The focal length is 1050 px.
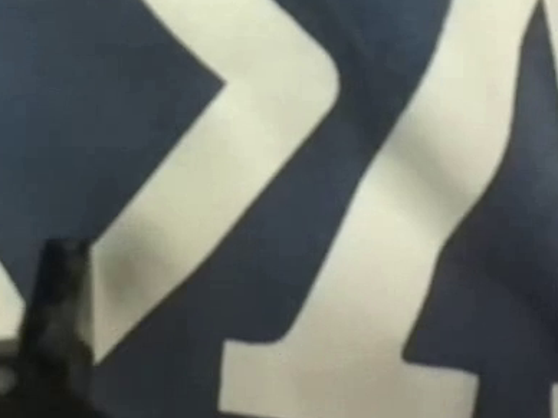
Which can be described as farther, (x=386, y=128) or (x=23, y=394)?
(x=386, y=128)

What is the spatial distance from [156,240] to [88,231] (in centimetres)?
1.1

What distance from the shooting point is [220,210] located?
0.540 ft

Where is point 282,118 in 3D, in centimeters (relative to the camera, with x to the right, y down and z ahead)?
(0.0, -1.4, 16.0)

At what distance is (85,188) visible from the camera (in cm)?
16.3

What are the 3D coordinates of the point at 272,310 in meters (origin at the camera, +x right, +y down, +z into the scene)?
(-0.001, 0.016, 0.168)

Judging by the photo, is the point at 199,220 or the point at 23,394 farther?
the point at 199,220

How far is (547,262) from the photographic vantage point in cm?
16.5

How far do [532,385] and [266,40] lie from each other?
6.8 centimetres

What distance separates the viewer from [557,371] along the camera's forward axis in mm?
170

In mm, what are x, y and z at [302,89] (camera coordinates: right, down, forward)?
(3, -18, 159)

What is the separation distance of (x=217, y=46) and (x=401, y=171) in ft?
0.110

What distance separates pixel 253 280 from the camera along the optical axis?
16.6cm

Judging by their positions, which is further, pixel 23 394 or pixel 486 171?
pixel 486 171

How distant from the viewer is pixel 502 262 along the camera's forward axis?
166mm

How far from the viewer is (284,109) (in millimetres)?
160

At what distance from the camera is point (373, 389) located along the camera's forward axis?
6.79 inches

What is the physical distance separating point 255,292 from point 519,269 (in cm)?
4.0

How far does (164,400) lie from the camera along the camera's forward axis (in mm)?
172

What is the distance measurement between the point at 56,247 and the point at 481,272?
65mm
